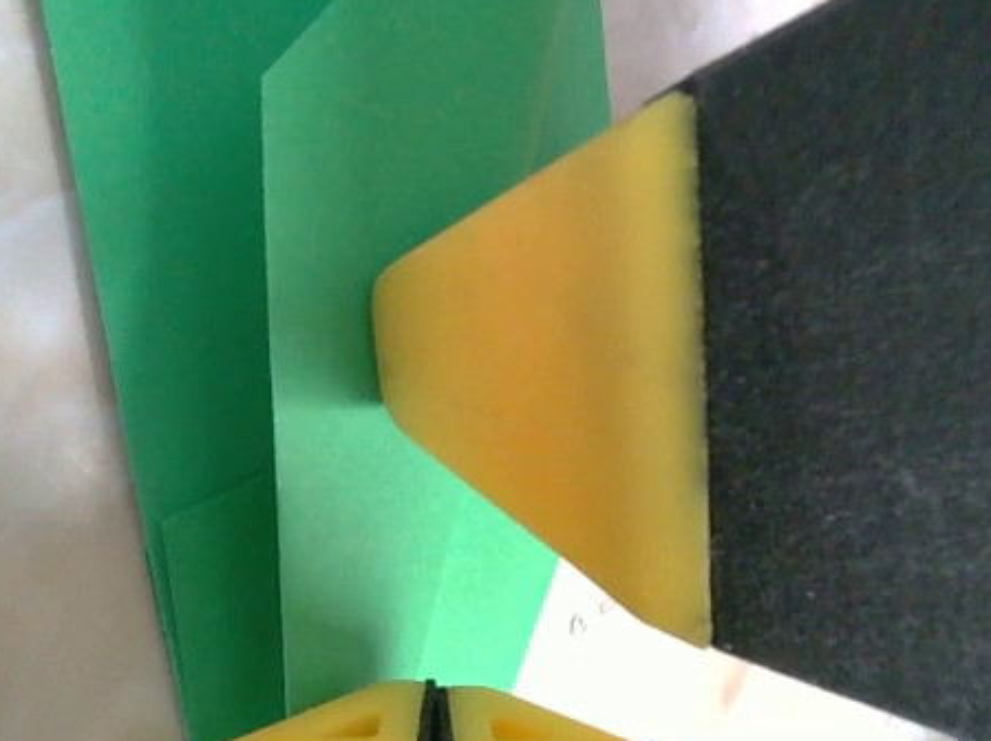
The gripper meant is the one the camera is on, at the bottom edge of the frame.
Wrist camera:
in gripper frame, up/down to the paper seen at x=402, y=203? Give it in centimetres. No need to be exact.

up 5 cm

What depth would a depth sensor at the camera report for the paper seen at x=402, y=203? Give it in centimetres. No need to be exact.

~9 cm

